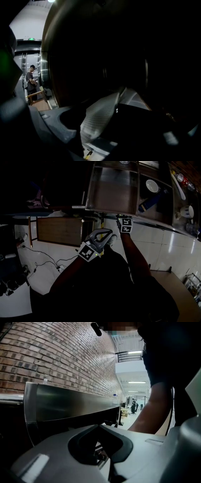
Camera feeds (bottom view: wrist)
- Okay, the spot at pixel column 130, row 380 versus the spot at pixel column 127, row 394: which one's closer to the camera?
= spot at pixel column 130, row 380
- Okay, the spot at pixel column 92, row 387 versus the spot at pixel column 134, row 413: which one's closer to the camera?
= spot at pixel column 92, row 387
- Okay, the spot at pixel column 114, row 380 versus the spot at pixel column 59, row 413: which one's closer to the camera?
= spot at pixel column 59, row 413
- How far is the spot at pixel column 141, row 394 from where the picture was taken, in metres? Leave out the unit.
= 4.23
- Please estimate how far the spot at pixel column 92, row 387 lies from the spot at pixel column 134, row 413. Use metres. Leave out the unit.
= 4.88
